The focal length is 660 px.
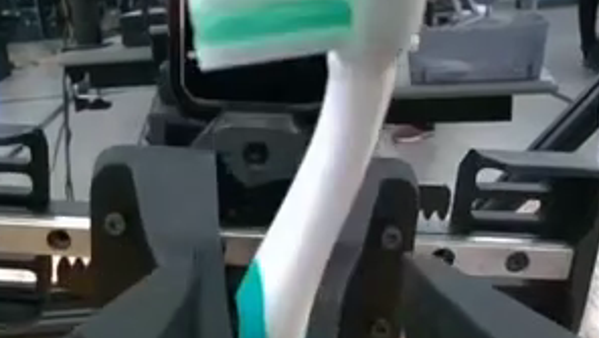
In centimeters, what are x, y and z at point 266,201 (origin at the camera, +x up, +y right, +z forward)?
(-0.9, -1.0, 18.0)

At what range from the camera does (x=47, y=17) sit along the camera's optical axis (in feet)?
17.46

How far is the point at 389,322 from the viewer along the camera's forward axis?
17.1cm

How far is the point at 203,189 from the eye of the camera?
15.0cm

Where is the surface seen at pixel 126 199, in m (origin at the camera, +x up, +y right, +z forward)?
(-0.007, -0.042, 0.156)

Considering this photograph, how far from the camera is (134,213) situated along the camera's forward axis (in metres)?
0.15

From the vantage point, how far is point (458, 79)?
99.2 centimetres

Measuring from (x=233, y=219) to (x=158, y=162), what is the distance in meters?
0.03

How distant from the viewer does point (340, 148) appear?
0.11 m

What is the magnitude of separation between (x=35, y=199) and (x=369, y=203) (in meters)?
0.09

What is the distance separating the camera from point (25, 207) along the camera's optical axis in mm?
178

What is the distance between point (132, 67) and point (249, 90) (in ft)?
2.97

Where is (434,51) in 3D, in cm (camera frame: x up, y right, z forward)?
(17.6, 19.8, 100.5)

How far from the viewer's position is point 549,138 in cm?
50.3

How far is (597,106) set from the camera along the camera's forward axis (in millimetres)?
484
